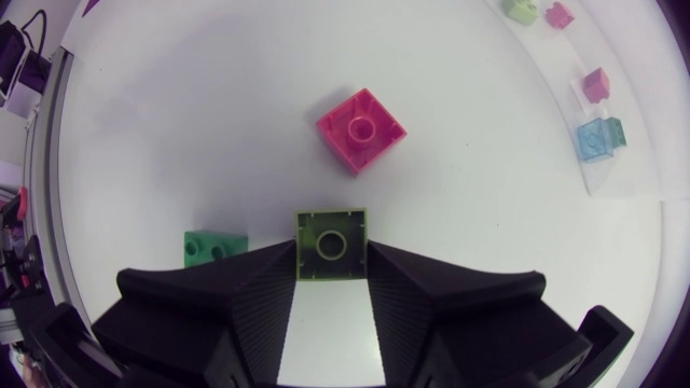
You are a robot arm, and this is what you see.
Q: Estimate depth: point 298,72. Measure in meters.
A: 0.142 m.
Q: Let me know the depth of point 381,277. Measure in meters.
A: 0.077 m.
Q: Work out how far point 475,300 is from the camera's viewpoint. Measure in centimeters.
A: 3.7 cm.
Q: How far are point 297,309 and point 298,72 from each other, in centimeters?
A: 14.1 cm.
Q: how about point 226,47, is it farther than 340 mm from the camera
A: Nope.
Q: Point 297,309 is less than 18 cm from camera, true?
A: Yep.
